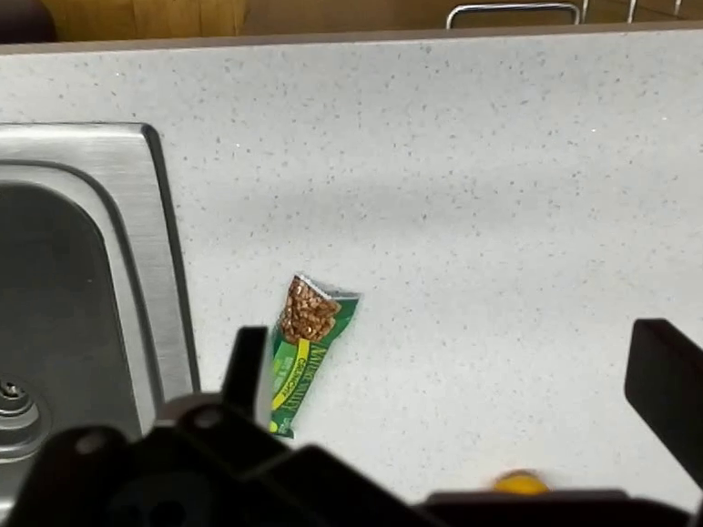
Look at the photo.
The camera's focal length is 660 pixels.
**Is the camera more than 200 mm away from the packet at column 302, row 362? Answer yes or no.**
yes

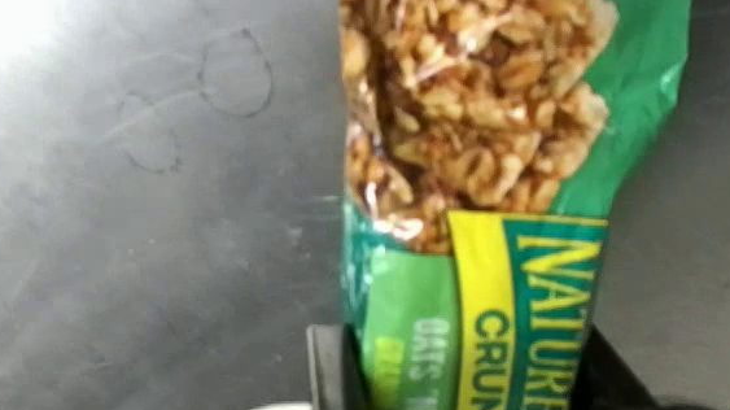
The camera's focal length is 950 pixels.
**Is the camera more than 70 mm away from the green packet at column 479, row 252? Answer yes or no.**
yes

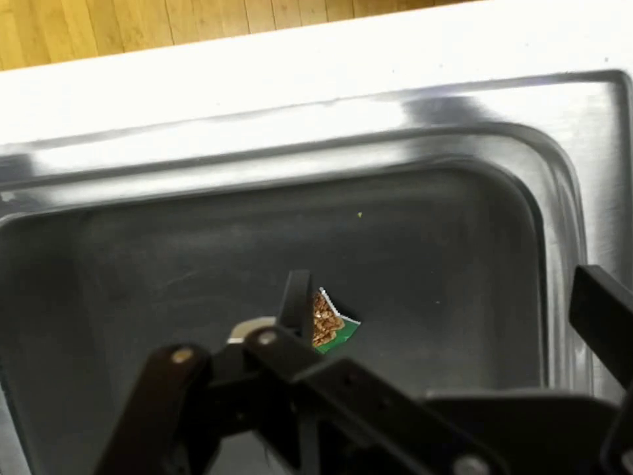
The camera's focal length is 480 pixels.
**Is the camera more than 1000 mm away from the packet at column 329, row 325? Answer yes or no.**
no

